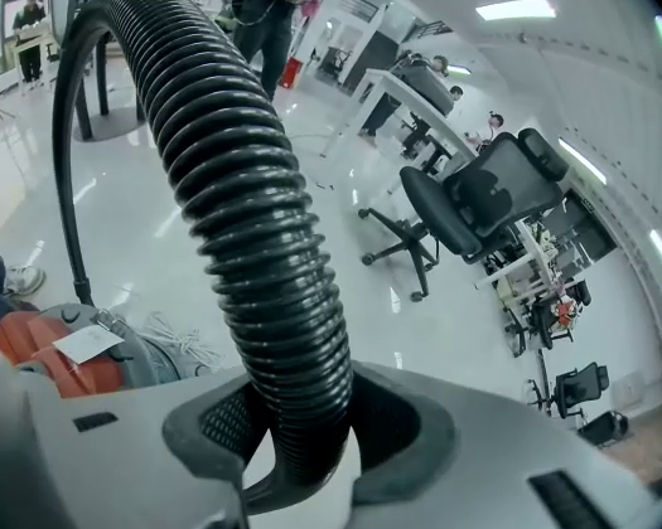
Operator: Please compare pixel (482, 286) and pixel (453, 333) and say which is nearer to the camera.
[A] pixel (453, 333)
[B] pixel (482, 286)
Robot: A
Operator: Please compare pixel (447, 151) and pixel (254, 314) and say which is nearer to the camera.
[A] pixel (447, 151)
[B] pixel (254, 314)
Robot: B
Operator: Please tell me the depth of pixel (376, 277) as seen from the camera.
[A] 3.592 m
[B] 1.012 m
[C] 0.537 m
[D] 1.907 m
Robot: B
